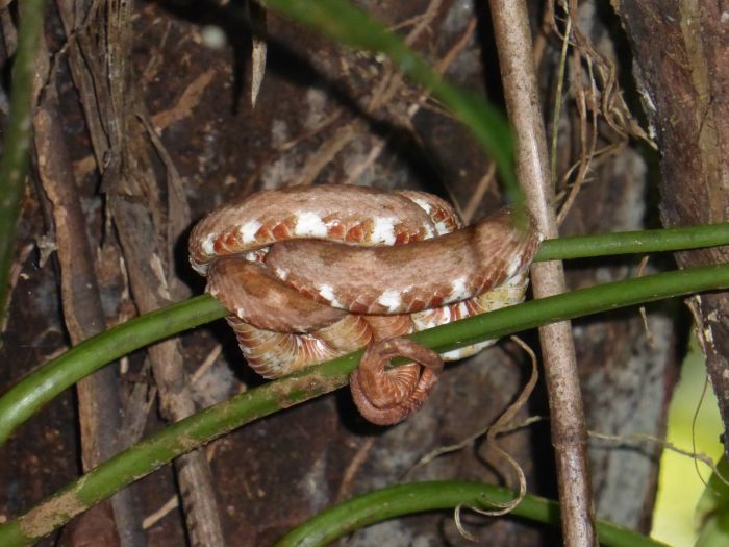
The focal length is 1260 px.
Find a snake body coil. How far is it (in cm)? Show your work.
Position in the image: (355, 281)
Edges: (193, 266), (524, 291)
Span in the image = sqrt((524 - 193)**2 + (291 - 266)**2) = 332 px
Actual span ~ 13.0 cm
Depth = focal length * actual span / span in the image = 1260 * 13.0 / 332 = 49.3 cm
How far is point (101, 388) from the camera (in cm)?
63.6
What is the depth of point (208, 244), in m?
0.503
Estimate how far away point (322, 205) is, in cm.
48.7
